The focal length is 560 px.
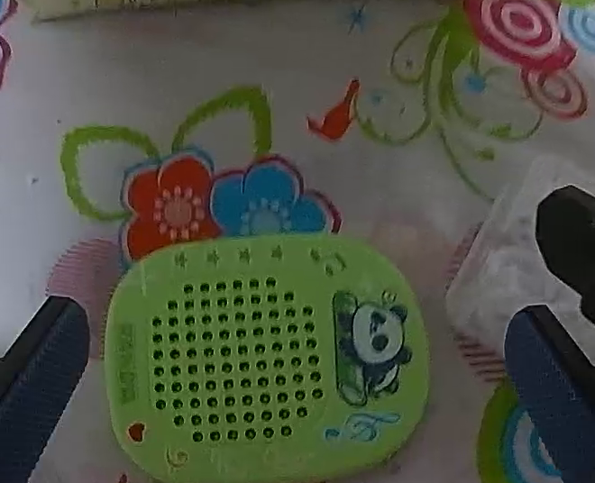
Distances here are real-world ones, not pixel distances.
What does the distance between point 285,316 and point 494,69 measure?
0.128 metres

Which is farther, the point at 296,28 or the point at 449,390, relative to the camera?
the point at 296,28

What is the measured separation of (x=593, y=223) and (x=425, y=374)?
0.074 m

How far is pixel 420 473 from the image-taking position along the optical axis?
148 mm

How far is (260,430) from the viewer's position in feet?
0.472

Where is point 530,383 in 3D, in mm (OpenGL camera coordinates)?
(45, -29, -100)

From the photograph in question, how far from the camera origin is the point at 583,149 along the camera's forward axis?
0.190m

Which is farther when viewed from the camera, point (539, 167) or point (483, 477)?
point (539, 167)

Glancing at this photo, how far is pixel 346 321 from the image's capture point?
0.510 ft

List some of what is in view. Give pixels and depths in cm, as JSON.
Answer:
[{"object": "green perforated plastic case", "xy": [267, 368], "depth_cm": 15.0}, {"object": "tabletop", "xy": [71, 79], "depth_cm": 19.2}]

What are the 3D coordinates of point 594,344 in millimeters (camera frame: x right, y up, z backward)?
(88, -34, -148)

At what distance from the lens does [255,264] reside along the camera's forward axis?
161 millimetres

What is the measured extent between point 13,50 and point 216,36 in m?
0.087

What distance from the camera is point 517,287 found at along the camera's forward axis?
0.503 ft

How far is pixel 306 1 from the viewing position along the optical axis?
210mm

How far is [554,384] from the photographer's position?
8.7cm

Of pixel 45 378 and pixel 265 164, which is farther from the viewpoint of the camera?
pixel 265 164

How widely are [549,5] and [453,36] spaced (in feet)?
0.192
